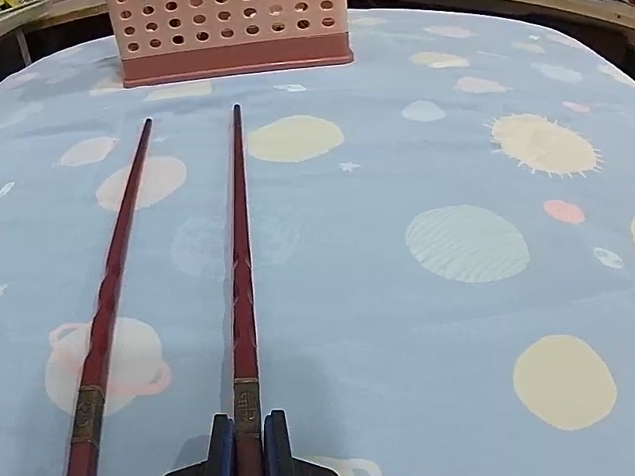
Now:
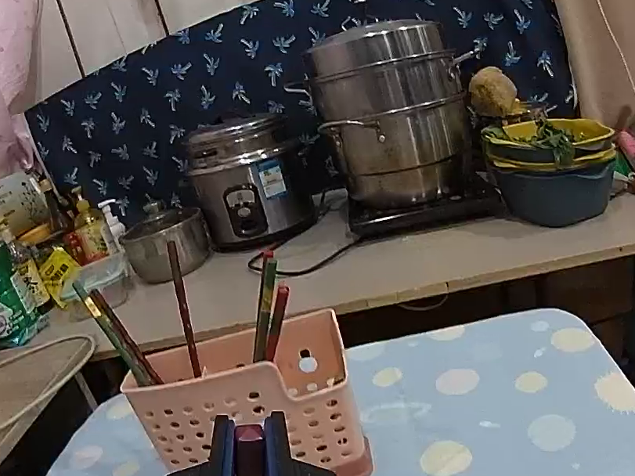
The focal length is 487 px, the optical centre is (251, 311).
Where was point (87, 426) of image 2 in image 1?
[24, 68]
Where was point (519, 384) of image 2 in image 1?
[514, 43]
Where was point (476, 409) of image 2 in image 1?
[469, 44]
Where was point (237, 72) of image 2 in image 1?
out of view
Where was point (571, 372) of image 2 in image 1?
[569, 53]
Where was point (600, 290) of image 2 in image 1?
hidden
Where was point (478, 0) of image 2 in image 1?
out of view
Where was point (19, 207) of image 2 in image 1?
out of view
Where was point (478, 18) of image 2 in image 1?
out of view
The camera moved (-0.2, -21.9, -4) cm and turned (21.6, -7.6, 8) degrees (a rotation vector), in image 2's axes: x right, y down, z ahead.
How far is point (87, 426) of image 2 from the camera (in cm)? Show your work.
Same point in image 1: (24, 68)
Lens distortion: too large to triangulate
Depth ≈ 65.3 cm
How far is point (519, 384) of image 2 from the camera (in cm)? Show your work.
Same point in image 1: (514, 43)
Lens distortion: too large to triangulate
Depth ≈ 43.9 cm
